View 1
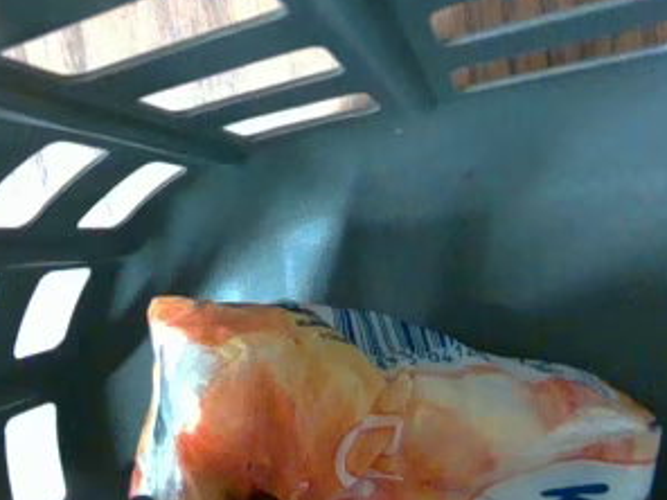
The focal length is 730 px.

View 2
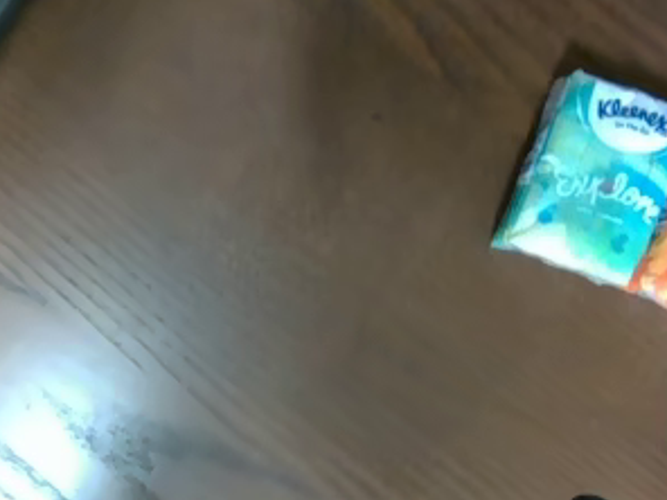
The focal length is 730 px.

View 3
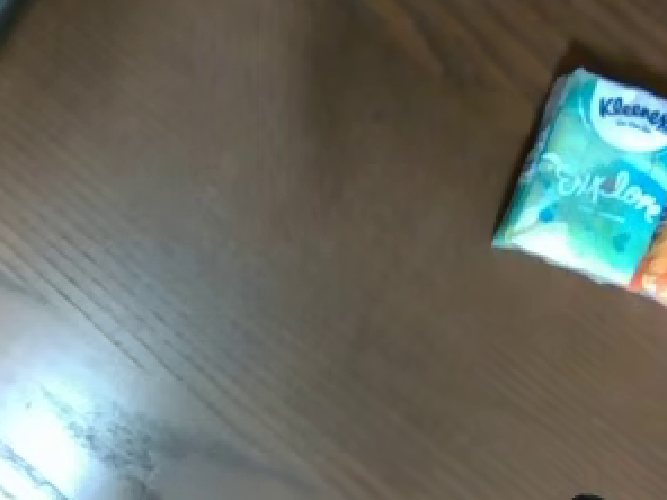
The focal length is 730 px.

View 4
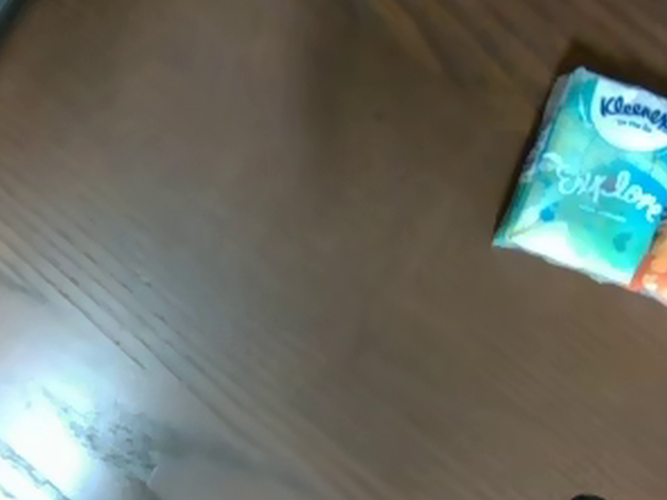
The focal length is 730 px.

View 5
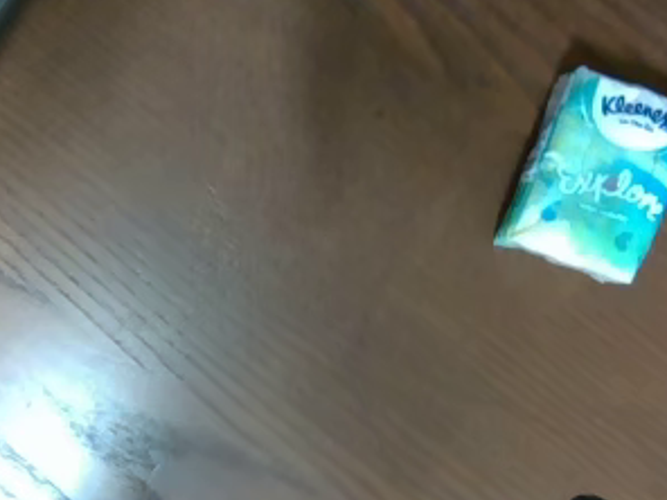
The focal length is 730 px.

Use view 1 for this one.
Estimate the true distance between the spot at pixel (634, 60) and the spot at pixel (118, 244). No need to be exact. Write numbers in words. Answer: five inches
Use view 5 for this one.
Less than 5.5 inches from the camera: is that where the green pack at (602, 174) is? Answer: no
